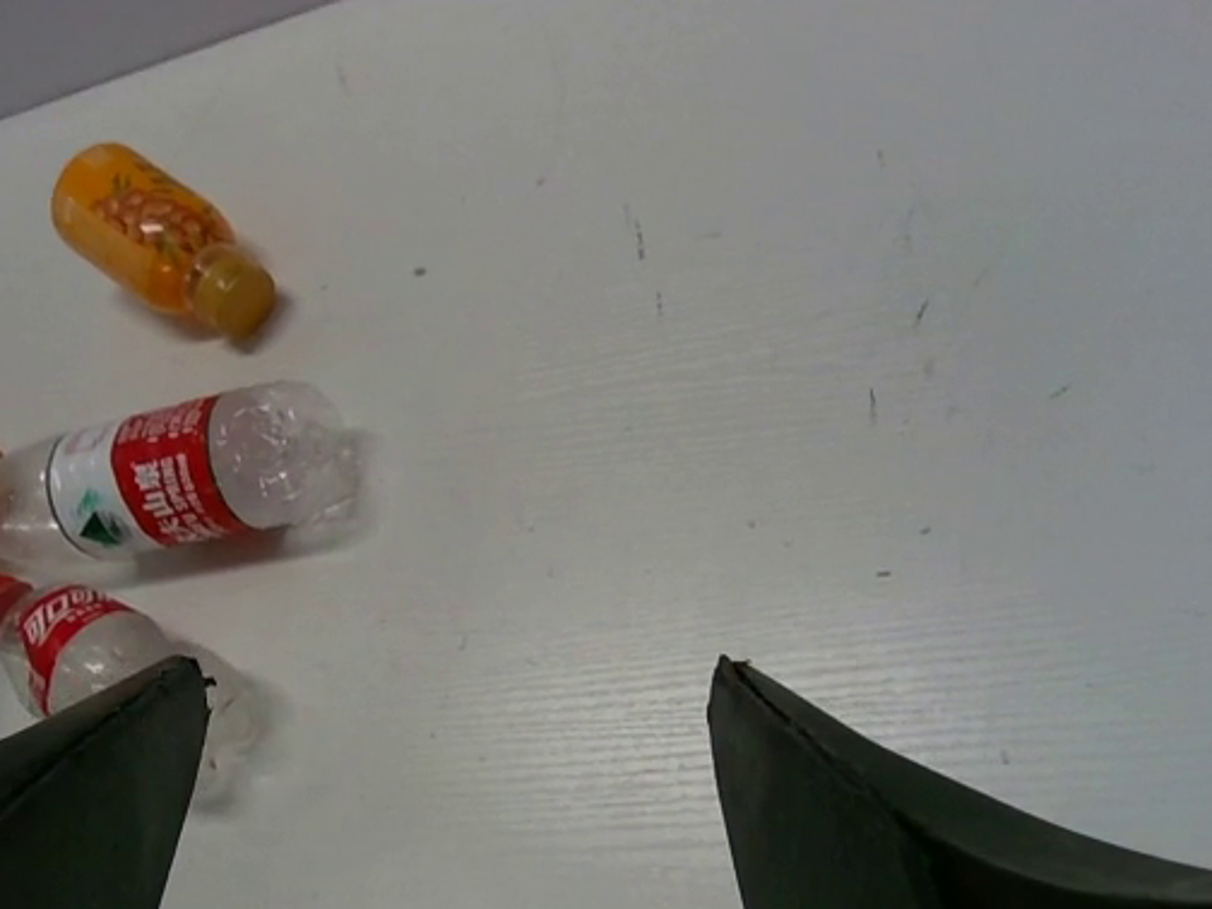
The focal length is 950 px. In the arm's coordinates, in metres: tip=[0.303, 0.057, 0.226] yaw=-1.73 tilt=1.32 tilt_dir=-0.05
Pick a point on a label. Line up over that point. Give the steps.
Label: at (128, 484)
Going straight down, the gripper lands at: (701, 850)
Gap right in the image ~ -0.225 m
Gap up in the image ~ 0.155 m
Image right, in the arm's axes = (cos(yaw), sin(yaw)) = (cos(-1.73), sin(-1.73)) = (-0.159, -0.987)
Image up, in the arm's axes = (-sin(yaw), cos(yaw)) = (0.987, -0.159)
Move = gap right * image right + gap up * image up = -0.225 * (-0.159, -0.987) + 0.155 * (0.987, -0.159) = (0.189, 0.197) m
Target = tip + move = (0.303, 0.057) + (0.189, 0.197) = (0.492, 0.254) m
Distance to move = sqrt(0.189**2 + 0.197**2) = 0.273 m
Lined up to begin with (within 0.02 m)? 0.273 >= 0.02, so no
